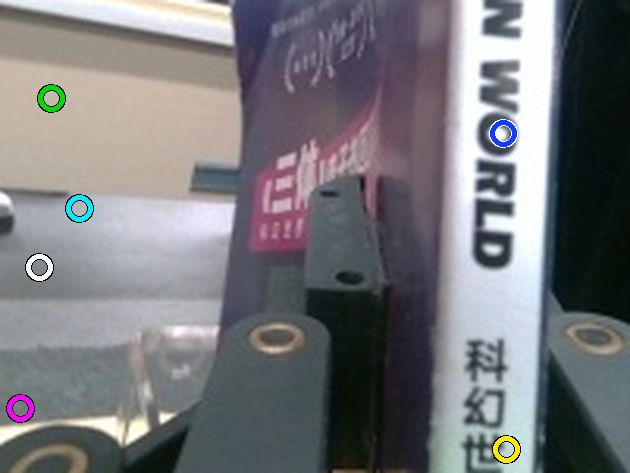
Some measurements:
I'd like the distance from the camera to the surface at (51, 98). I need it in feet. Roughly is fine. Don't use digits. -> Four feet
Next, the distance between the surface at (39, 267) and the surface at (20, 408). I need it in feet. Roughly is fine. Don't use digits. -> Two feet
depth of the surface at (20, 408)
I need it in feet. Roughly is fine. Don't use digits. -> Four feet
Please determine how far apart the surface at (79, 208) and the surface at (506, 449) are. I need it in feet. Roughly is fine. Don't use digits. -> Seven feet
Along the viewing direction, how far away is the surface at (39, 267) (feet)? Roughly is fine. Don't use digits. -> Six feet
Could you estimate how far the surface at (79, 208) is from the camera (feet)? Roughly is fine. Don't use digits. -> Seven feet
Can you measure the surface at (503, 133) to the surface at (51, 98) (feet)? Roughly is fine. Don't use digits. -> Five feet
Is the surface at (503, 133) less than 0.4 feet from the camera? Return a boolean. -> True
